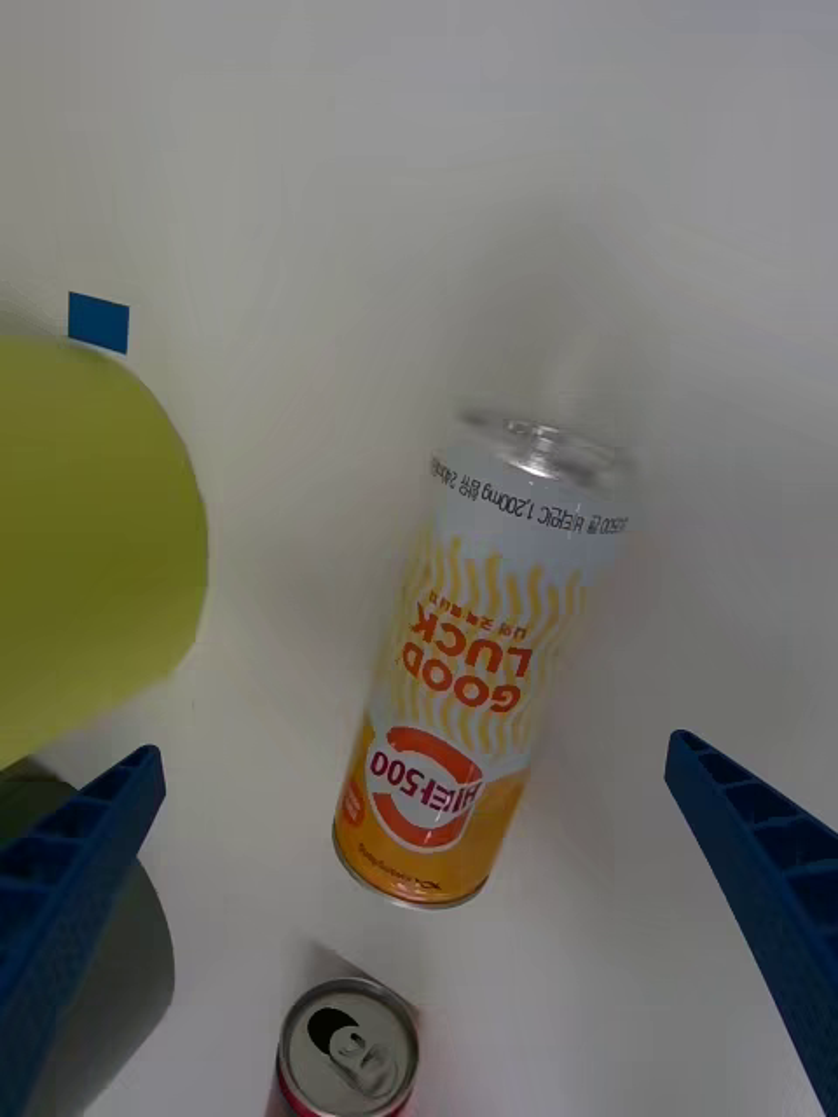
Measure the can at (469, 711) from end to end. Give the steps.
Real span ≈ 13.9 cm
Opposite edges: (417, 905), (547, 427)
Span in pixels = √((547 − 417)² + (905 − 427)²) = 495 px
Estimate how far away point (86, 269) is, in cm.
27.3
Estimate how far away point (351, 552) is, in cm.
23.7
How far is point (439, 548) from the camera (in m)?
0.16
